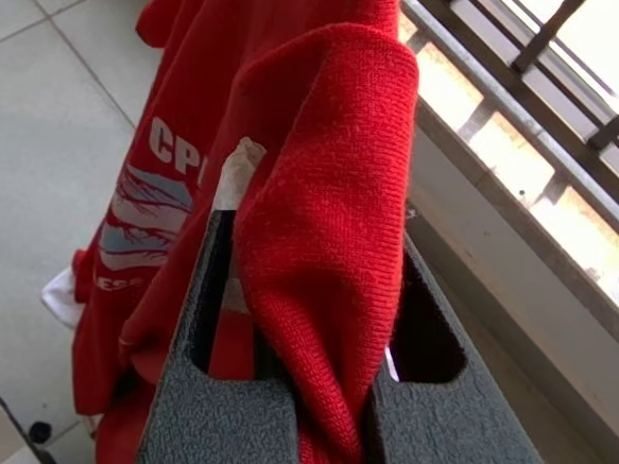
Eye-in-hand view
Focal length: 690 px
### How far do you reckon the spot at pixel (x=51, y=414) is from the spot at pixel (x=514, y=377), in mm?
654 millimetres

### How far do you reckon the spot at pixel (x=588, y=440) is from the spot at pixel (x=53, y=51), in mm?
997 millimetres

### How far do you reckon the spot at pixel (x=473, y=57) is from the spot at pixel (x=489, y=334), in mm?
421 millimetres

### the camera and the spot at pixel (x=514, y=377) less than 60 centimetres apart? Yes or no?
no

